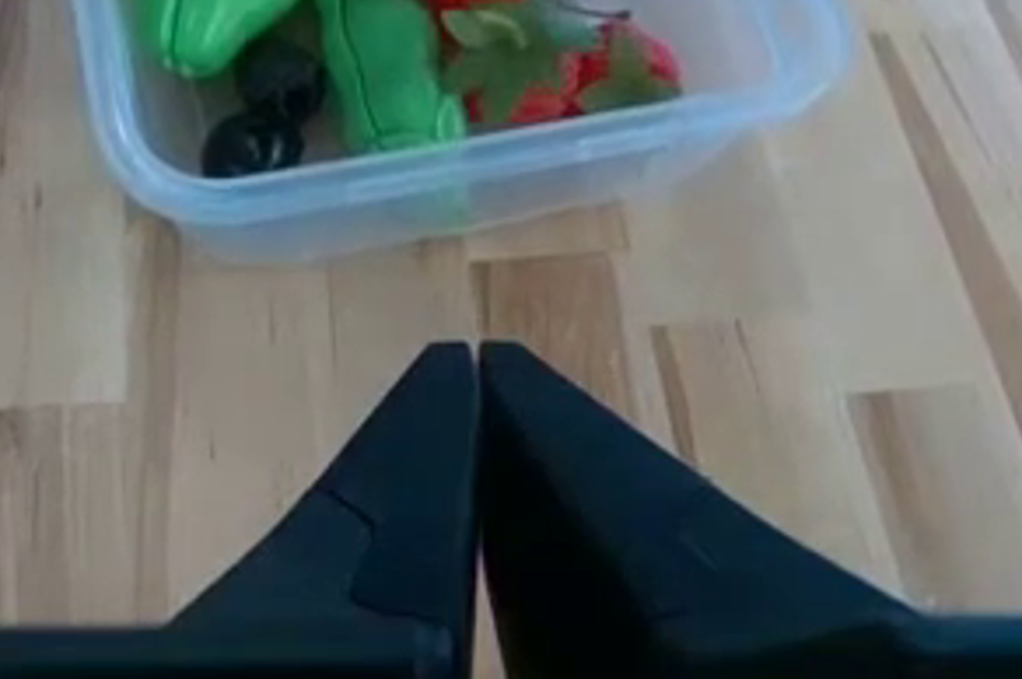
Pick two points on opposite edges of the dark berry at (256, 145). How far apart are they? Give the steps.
Real size ≈ 2.6 cm
Opposite edges: (204, 145), (302, 145)
Size in pixels = 302 - 204 = 98 px
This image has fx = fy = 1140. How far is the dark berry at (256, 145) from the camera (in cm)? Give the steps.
Distance = focal length × real size / size in pixels = 1140 × 2.6 / 98 = 30.2 cm
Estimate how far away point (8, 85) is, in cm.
31.4
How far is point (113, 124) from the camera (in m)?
0.231
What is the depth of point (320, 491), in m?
0.074
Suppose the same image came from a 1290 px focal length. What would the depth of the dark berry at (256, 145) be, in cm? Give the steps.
Distance = focal length × real size / size in pixels = 1290 × 2.6 / 98 = 34.2 cm
